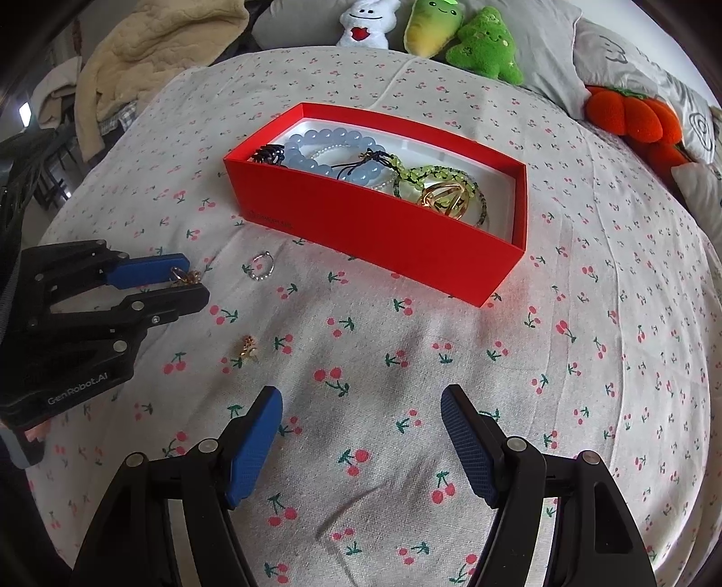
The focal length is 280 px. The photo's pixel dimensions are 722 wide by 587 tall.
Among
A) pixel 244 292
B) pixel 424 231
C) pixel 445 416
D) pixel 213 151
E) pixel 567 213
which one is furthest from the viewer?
pixel 213 151

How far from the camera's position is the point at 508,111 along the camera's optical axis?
25.1 cm

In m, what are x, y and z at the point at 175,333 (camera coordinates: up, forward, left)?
(-0.010, 0.139, 0.111)

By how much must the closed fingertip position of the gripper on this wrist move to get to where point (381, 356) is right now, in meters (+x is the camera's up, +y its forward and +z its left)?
(0.017, 0.011, -0.009)

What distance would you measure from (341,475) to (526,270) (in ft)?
0.57

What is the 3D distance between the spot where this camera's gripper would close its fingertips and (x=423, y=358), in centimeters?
3.5

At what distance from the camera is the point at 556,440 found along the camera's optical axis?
0.12 m

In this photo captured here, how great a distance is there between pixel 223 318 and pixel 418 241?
4.57 inches

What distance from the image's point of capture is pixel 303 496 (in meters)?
0.10

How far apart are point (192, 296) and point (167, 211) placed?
0.11m

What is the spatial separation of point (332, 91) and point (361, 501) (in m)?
0.42

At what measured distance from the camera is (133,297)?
0.10 metres

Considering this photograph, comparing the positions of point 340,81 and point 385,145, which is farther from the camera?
point 340,81

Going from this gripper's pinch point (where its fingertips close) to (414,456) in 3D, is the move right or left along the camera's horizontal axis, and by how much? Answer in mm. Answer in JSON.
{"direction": "right", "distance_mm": 23}

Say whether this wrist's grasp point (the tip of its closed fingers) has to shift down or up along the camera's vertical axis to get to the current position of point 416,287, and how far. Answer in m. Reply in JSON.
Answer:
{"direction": "up", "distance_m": 0.054}

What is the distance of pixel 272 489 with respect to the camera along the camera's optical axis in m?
0.10

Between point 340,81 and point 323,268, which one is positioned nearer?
point 323,268

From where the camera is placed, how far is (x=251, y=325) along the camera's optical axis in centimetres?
14.6

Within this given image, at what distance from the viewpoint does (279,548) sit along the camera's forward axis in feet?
0.28

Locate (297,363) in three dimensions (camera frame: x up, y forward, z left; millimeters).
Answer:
(-23, 137, 33)

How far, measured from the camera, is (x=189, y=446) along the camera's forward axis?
0.359 feet

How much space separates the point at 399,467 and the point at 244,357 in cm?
9.6

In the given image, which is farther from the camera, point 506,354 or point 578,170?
point 578,170

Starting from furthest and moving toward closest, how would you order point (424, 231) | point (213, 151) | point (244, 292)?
point (213, 151)
point (244, 292)
point (424, 231)

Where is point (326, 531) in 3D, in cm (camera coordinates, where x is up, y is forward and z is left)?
(-9.1, 9.3, 1.5)

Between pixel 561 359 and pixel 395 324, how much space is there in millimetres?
107

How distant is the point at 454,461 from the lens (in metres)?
0.12
